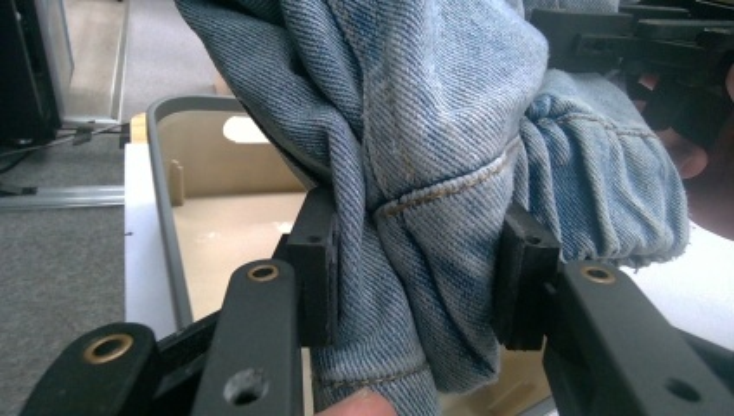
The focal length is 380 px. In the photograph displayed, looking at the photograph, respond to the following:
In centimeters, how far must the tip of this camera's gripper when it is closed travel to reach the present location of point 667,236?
9.8

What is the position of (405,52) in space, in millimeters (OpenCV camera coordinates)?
(8, -31, 75)

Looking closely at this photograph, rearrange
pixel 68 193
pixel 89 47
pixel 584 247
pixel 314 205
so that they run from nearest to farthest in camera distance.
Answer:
1. pixel 314 205
2. pixel 584 247
3. pixel 68 193
4. pixel 89 47

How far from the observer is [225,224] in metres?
0.314

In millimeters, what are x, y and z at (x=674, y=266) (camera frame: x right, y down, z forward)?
(391, 73, 474)

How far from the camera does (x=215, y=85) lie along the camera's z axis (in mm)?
2010

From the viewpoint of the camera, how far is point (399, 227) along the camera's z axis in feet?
0.276

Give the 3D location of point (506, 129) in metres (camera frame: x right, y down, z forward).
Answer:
(0.031, -0.018, 0.085)

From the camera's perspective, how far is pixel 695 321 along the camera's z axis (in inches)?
15.54

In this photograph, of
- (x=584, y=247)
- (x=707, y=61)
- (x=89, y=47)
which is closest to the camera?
(x=584, y=247)

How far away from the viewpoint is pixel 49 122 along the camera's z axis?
4.054 ft

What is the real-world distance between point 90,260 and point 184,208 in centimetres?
94.5

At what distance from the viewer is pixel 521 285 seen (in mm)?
76

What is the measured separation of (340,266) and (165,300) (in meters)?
0.209

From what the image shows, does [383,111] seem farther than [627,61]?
No

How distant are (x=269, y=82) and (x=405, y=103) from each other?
3.2cm

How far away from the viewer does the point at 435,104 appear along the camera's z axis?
7.6cm

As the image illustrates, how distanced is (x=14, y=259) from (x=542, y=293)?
51.68 inches

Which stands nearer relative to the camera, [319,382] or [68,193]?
[319,382]

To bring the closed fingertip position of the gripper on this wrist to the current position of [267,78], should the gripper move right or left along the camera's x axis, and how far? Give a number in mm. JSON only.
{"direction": "left", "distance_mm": 32}

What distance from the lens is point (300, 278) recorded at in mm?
74

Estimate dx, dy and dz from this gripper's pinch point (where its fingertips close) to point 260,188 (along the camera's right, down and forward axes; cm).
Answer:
(-10.7, -2.0, 23.2)

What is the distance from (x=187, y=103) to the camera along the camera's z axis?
26.8cm

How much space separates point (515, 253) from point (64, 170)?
1.579 m

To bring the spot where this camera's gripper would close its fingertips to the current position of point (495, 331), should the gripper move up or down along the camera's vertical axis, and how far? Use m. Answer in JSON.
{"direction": "down", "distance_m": 0.026}

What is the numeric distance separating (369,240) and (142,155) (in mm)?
331
